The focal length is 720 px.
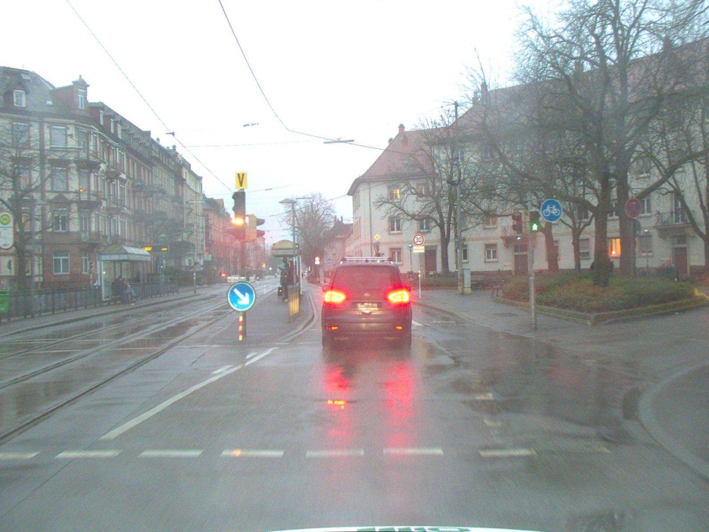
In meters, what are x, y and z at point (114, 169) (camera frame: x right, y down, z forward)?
(-25.89, -9.90, 77.98)

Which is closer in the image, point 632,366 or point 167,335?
point 632,366

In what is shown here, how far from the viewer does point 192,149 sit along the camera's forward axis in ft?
54.6

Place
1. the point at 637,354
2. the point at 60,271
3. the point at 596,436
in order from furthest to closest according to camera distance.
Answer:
1. the point at 60,271
2. the point at 637,354
3. the point at 596,436

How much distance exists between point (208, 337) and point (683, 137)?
17532 mm

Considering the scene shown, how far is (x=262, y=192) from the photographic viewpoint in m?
17.0

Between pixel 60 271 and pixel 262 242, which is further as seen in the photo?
pixel 60 271

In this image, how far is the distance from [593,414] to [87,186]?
6831 centimetres

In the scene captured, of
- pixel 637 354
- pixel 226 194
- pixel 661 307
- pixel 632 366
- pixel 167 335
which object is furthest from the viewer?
pixel 661 307

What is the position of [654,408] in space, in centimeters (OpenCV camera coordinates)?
(325, 147, 767)

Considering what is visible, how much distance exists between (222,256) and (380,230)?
56.6m

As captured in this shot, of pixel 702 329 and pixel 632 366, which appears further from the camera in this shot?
pixel 702 329

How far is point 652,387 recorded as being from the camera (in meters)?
8.93

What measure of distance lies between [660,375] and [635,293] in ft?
39.4

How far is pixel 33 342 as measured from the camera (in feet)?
55.7

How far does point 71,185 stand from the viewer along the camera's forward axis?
67312 mm

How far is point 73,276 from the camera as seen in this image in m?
67.3

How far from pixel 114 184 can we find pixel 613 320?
67983mm

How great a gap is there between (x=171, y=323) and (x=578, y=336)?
890cm

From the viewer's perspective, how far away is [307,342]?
52.2 feet

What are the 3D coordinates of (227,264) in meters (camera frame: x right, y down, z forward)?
(-2.82, -0.02, 16.05)

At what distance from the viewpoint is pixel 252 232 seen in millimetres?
16513

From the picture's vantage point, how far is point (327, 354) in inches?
530
